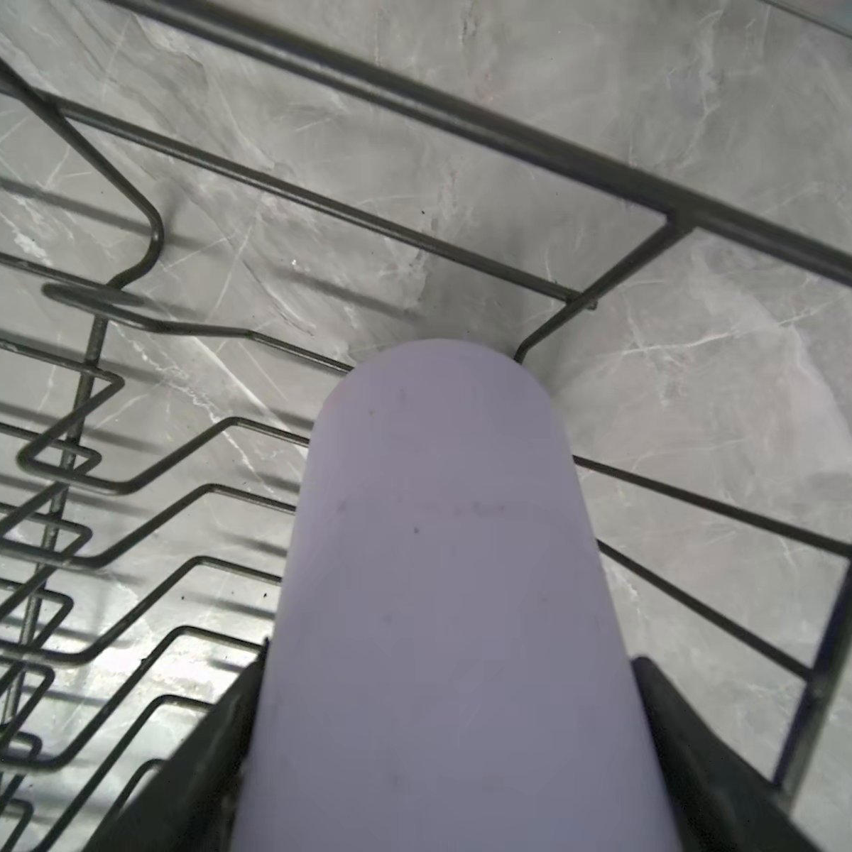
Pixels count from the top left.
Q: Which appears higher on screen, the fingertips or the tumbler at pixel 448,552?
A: the tumbler at pixel 448,552
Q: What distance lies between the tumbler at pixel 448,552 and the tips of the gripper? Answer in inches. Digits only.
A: 1.2
